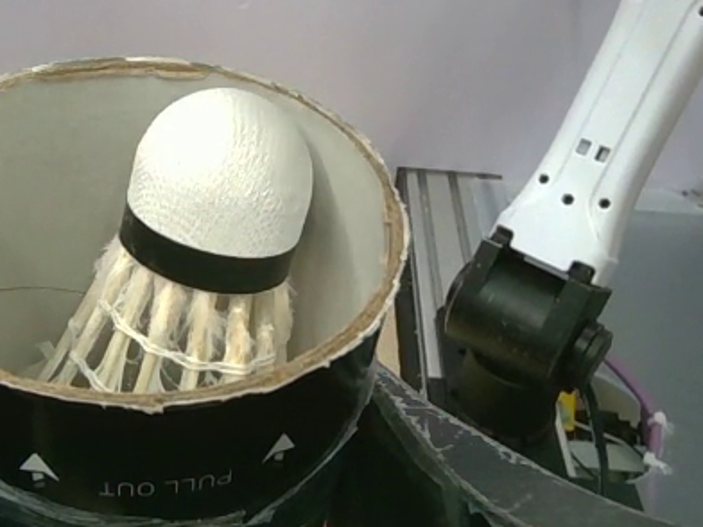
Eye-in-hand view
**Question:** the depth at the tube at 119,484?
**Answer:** roughly 82 mm

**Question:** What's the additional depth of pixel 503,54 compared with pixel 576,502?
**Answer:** roughly 622 mm

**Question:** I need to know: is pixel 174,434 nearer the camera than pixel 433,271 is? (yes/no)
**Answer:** yes

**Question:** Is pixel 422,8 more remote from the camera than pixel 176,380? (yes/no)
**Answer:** yes

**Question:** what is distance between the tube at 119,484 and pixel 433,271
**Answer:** roughly 608 mm

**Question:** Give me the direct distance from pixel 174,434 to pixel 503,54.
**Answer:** roughly 677 mm

